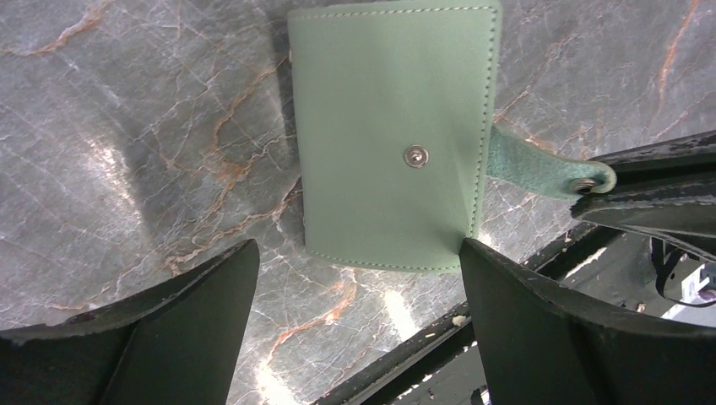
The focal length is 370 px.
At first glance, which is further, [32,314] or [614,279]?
[614,279]

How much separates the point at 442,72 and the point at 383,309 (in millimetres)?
134

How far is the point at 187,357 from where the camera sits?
88 mm

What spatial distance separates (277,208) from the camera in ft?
0.552

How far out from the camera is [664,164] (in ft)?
0.313

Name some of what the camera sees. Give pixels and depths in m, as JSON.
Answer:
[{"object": "strap", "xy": [528, 165], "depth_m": 0.115}]

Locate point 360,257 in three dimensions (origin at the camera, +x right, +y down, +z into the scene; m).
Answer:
(-0.002, 0.023, 0.160)

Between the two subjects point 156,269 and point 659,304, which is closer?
point 156,269

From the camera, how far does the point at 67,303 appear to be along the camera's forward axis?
0.144 m

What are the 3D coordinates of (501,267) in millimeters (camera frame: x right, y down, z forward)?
(41, 19, 109)

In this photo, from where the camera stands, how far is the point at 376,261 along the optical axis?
0.157 meters

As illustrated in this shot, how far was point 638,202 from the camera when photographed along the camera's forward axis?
0.318 feet

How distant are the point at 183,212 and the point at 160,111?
41mm

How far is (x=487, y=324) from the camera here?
4.67 inches

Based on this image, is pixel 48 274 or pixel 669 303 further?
pixel 669 303

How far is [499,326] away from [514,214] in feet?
0.447

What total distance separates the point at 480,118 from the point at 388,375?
170mm

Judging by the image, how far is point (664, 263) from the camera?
0.302 meters
